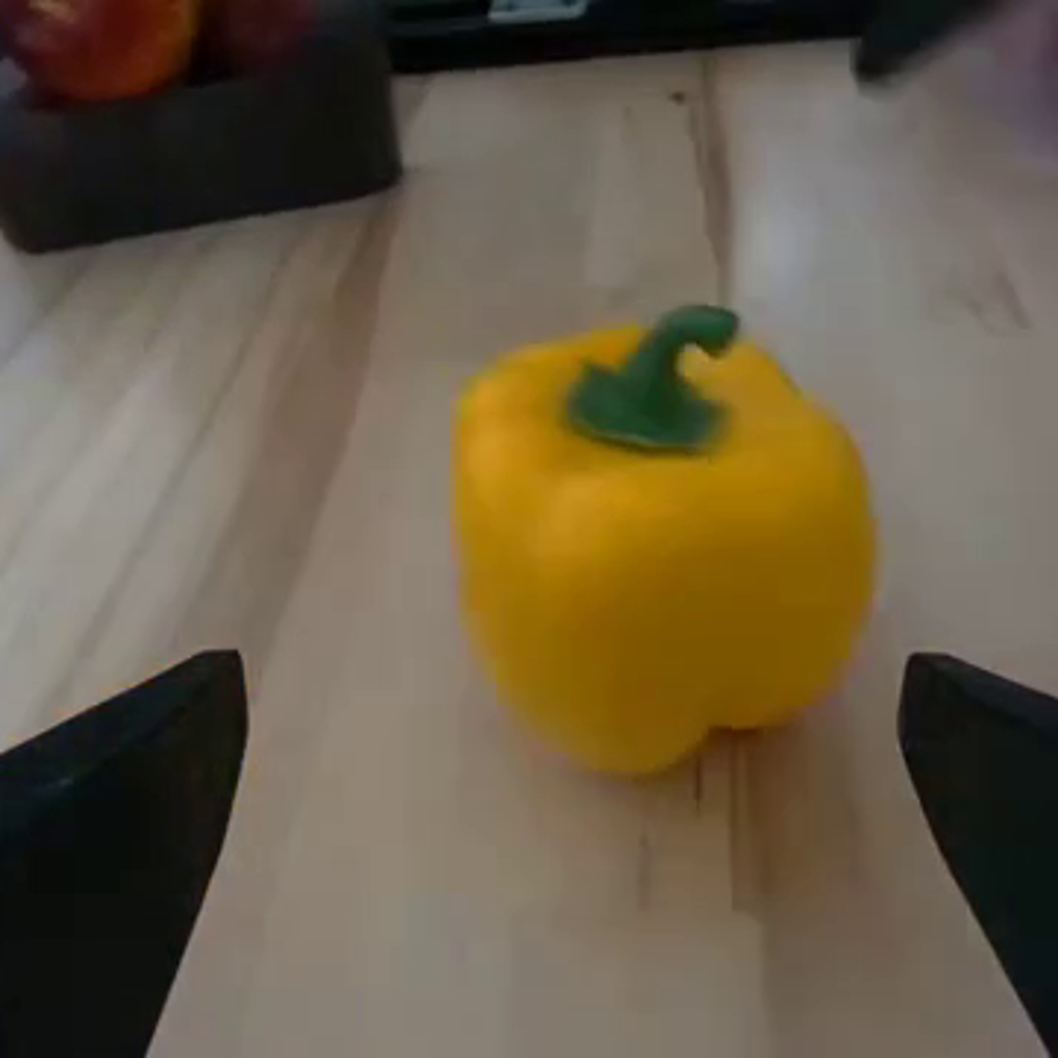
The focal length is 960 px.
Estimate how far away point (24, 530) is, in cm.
27.7
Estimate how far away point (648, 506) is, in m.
0.145
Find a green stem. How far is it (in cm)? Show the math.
Pixel: (636, 407)
Edges: (637, 444), (663, 318)
Size in the image = sqrt((663 - 637)^2 + (444 - 318)^2) = 129 px
Actual size ≈ 2.1 cm
Depth = focal length * actual size / size in the image = 960 * 2.1 / 129 = 15.6 cm
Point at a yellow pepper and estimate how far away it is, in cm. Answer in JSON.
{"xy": [662, 486], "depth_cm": 14.7}
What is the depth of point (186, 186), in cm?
39.0
